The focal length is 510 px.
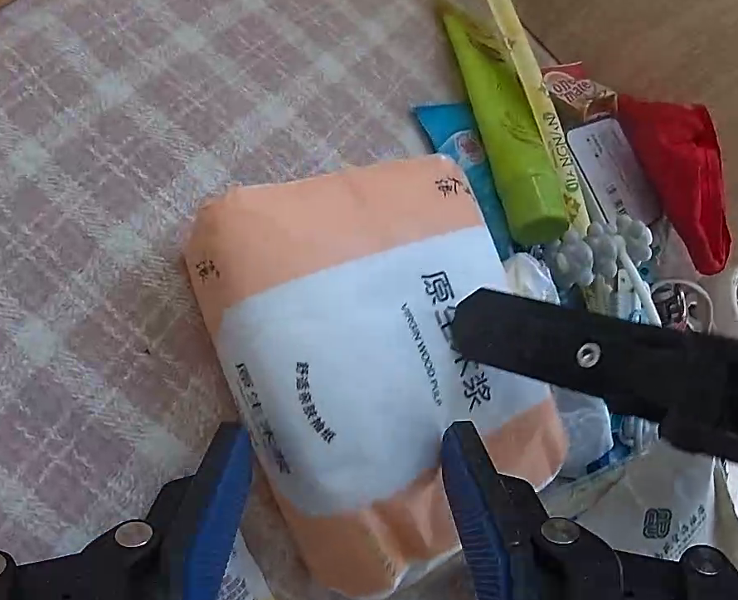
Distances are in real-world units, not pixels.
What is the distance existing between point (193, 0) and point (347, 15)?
7.8 centimetres

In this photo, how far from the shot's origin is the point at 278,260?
121mm

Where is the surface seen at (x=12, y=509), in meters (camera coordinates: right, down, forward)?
(-0.101, 0.061, 0.111)

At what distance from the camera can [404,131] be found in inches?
8.65

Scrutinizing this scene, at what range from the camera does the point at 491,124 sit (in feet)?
0.733

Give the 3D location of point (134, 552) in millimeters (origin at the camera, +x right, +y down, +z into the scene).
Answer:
(-36, 39, 66)

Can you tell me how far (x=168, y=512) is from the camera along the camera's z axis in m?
0.078

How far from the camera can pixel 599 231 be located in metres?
0.214

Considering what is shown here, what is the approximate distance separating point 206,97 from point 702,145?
0.801 feet

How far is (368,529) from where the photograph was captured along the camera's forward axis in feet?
0.381

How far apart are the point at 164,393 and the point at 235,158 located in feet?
0.285

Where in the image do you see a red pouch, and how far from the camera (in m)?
(683,168), 0.224 m

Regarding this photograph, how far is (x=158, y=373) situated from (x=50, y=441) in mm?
40

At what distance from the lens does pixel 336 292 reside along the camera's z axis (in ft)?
0.405

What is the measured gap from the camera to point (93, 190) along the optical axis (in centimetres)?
14.7

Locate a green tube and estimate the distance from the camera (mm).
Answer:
(508,136), 220 mm

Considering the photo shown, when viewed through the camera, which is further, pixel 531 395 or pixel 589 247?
pixel 589 247

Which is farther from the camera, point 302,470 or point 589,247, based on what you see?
point 589,247

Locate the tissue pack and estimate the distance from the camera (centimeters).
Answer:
[356,353], 12.2 centimeters

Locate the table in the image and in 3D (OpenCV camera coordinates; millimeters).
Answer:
(24, 203), at (-109, -31, 134)

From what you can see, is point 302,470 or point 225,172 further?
point 225,172
